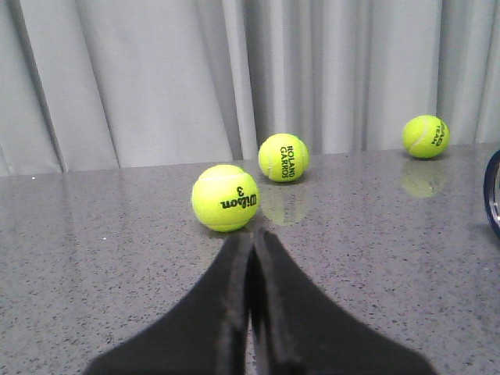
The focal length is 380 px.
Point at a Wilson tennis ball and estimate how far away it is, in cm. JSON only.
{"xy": [224, 194], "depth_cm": 36.1}
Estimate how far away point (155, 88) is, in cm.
62.9
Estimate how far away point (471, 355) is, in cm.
21.7
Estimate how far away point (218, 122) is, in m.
0.653
